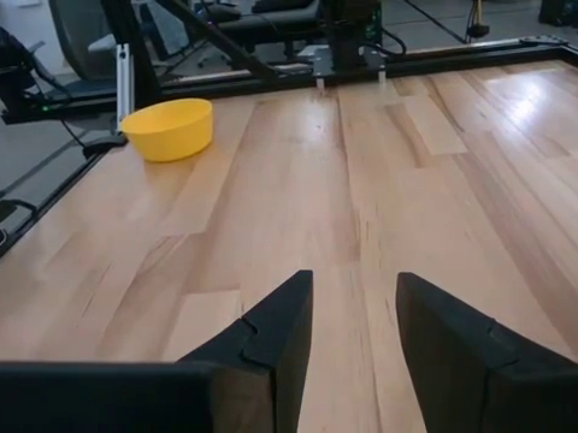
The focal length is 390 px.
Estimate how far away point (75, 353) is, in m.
0.26
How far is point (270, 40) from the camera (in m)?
1.05
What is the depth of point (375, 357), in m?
0.23
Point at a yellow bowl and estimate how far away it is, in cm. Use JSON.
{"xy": [169, 142], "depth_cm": 48.7}
